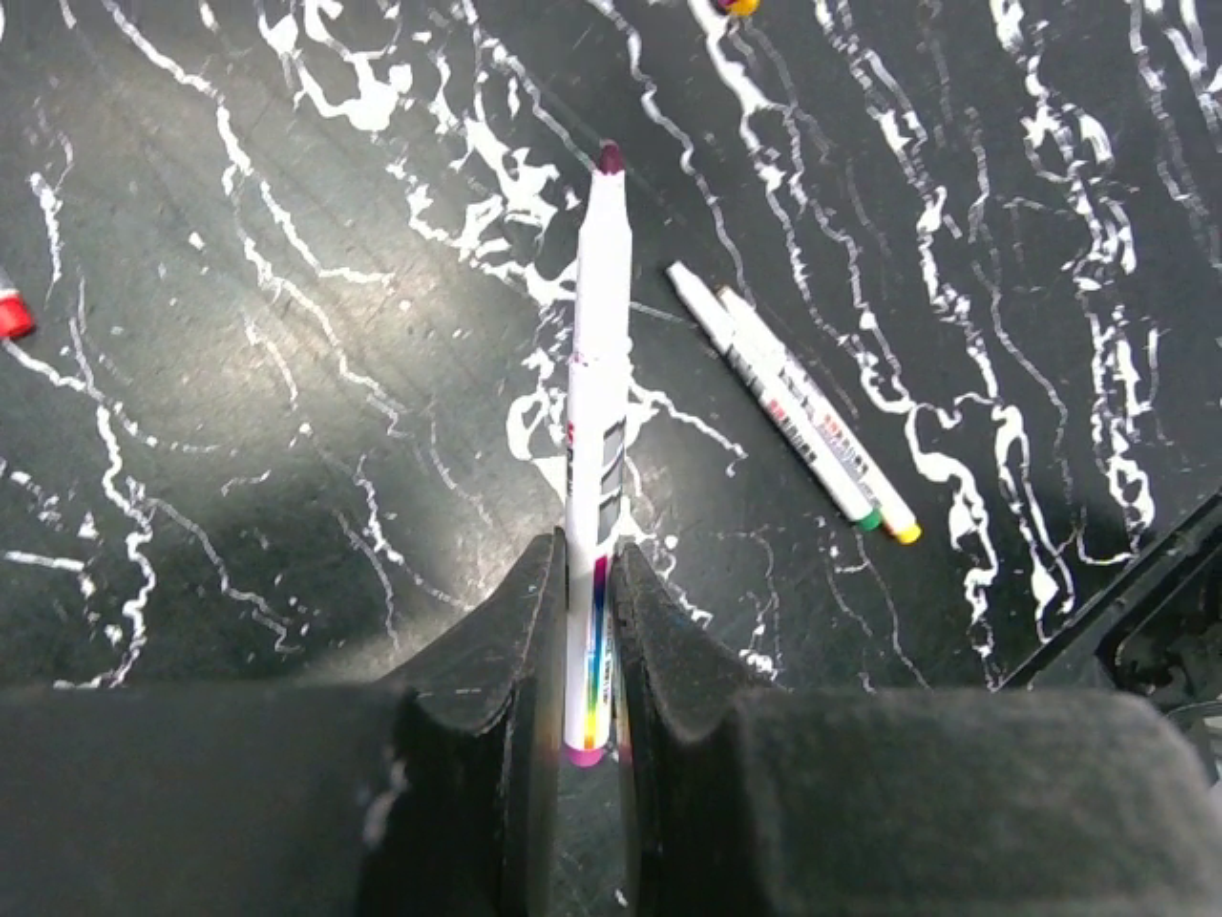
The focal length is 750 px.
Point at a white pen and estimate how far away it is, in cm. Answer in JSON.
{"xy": [778, 402], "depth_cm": 27.3}
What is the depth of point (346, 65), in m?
0.222
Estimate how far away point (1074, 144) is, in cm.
34.6
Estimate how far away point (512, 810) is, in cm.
7.1
